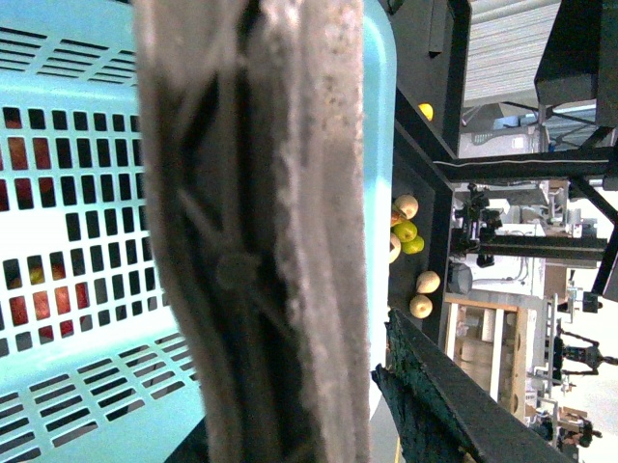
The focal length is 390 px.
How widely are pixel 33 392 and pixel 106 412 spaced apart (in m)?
0.058

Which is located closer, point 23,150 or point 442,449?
point 442,449

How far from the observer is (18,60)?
8.45 inches

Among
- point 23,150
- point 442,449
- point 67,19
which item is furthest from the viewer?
point 23,150

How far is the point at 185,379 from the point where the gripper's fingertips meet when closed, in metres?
0.247

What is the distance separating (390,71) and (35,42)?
19.0 centimetres

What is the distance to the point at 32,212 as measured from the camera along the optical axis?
26.9cm

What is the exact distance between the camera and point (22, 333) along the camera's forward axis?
27.5 centimetres

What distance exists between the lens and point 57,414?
256 mm

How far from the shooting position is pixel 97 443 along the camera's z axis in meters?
0.236

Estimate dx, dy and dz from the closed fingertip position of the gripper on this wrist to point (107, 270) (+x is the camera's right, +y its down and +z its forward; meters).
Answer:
(-0.171, 0.006, 0.208)

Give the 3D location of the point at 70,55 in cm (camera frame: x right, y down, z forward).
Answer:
(-13.3, -10.1, 21.4)

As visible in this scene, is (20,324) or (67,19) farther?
(20,324)

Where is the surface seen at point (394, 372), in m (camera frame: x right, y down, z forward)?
(0.021, 0.033, 0.092)

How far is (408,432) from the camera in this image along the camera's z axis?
85 millimetres

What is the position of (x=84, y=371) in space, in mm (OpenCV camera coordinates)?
(-176, 107, 301)

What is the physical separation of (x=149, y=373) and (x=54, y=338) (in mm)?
74

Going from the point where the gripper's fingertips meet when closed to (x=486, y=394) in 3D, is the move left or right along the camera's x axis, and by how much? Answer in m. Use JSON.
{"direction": "right", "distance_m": 0.023}

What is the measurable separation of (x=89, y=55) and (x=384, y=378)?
0.765 ft

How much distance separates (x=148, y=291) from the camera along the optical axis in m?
0.337

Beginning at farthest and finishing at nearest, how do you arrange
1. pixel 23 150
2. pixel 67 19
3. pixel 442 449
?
pixel 23 150 → pixel 67 19 → pixel 442 449

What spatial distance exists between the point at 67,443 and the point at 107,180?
18.4 cm

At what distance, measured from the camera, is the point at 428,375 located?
0.074 metres

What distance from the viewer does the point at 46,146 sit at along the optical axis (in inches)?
10.55

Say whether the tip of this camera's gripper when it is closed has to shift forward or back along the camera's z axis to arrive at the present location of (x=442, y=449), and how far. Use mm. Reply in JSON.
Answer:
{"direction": "back", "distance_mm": 32}

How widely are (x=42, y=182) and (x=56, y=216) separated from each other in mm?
25
